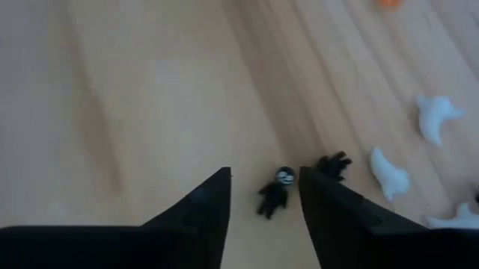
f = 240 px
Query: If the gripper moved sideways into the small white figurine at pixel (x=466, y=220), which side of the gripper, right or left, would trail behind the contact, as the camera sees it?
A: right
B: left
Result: B
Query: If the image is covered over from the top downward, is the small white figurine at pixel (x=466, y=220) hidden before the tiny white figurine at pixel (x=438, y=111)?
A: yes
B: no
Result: B
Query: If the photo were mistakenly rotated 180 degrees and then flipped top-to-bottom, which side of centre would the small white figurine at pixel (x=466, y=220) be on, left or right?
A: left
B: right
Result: A
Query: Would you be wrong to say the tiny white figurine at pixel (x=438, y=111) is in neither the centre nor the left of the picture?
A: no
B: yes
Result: A
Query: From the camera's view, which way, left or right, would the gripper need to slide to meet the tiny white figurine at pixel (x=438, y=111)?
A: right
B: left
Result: A
